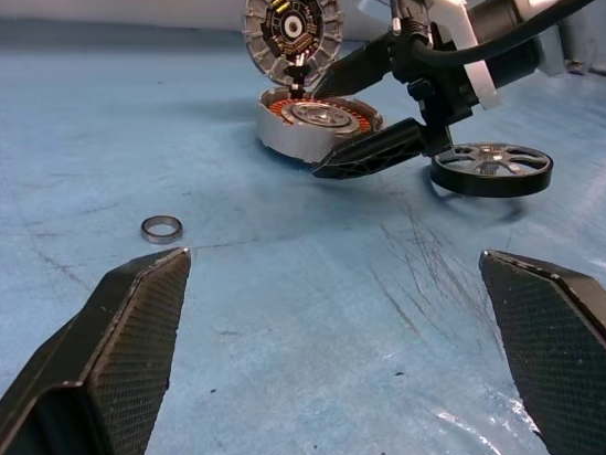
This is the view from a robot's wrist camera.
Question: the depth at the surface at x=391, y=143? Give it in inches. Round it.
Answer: About 10 inches

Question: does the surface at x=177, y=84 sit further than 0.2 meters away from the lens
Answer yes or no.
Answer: Yes

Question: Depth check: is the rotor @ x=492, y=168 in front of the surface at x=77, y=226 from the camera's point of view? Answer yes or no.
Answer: No

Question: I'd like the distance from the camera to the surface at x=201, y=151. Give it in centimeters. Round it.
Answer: About 30 centimeters

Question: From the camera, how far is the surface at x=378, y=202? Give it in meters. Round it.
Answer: About 0.29 meters

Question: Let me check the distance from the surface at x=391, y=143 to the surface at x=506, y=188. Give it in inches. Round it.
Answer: About 3 inches

